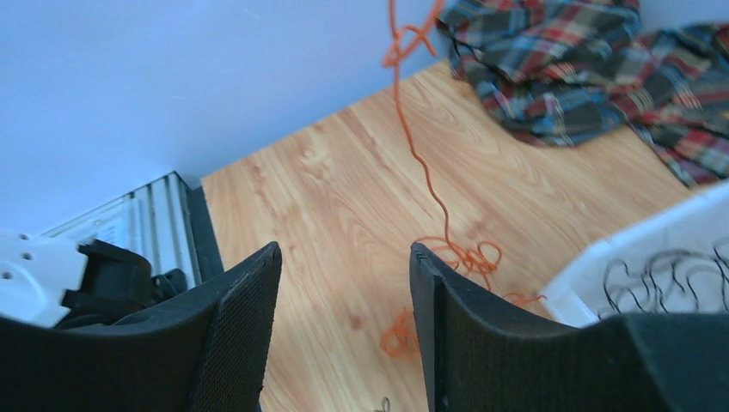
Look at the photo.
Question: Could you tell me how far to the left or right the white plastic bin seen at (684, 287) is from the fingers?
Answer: Right: 29.3 cm

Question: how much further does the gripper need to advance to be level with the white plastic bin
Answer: About 7.4 cm

